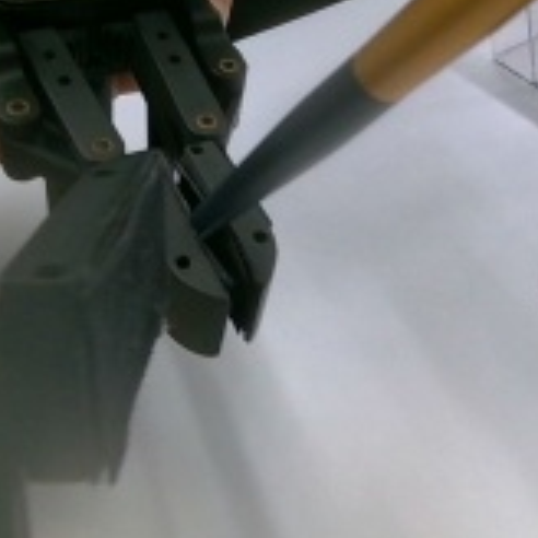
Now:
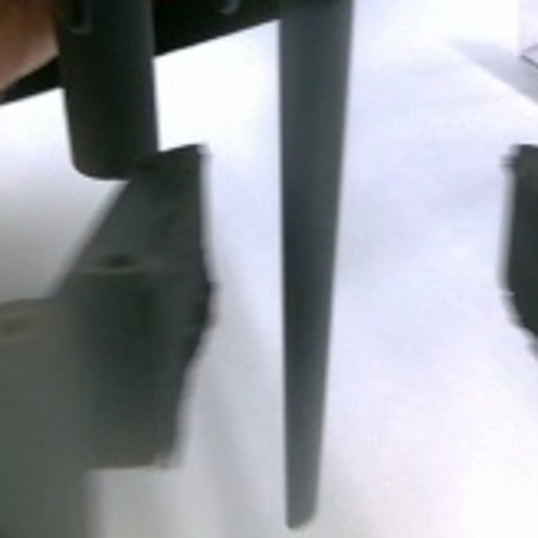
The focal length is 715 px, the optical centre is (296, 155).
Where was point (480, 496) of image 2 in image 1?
[451, 495]
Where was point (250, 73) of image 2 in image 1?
hidden
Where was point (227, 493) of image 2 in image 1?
[213, 501]
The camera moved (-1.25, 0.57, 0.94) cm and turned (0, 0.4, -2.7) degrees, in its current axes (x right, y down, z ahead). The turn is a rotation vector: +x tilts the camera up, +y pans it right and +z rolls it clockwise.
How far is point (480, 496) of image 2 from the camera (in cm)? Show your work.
Same point in image 1: (451, 495)
Lens distortion: small
Without the rotation = (451, 495) rotated by (0, -0.4, 2.7) degrees = (430, 501)
Shift in x = 430 - 480 = -50 px
Pixels from centre = 430 - 296 = 134 px
Depth = (focal length * move right - pixels from centre * move ahead) / shift = (715 * (-1.25) - 134 * 0.94) / (-50) = (-893.75 - 125.96) / (-50) = -1019.71 / (-50) = 20.4 cm
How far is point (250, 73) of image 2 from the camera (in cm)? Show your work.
Same point in image 1: hidden, so can't triangulate
Depth ~ 44.3 cm
